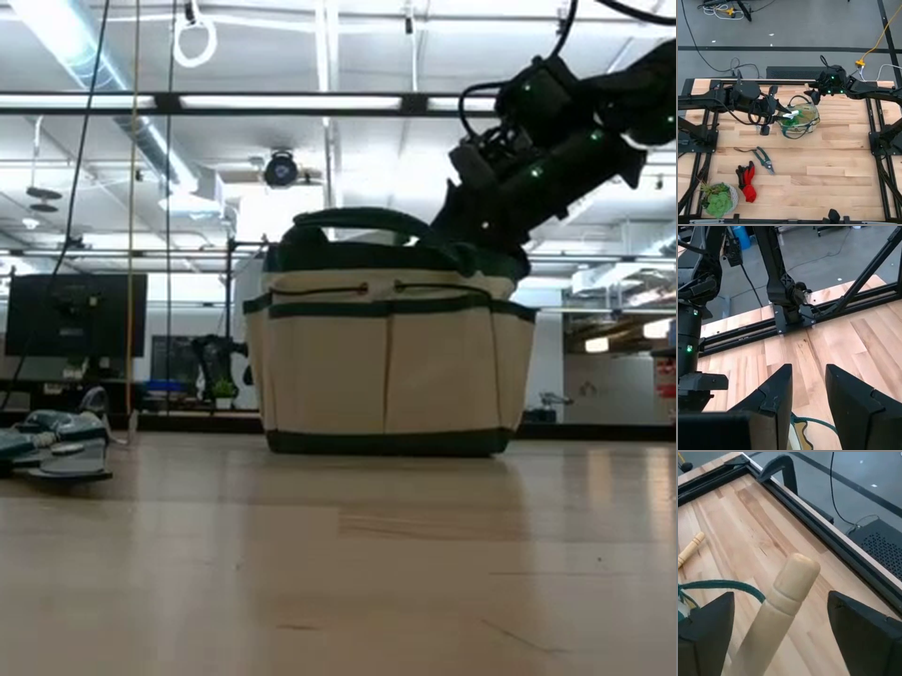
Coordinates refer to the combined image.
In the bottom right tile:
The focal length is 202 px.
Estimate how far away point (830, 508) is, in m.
1.656
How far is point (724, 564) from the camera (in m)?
0.373
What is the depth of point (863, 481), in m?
1.769
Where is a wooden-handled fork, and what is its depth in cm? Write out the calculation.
Pixel: (780, 601)
Edge pixels: (759, 610), (789, 627)
Apparent span = √((789 − 759)² + (627 − 610)²) = 34 px
Physical span ≈ 1.7 cm
Depth = focal length × physical span / apparent span = 202 × 1.7 / 34 = 10.1 cm
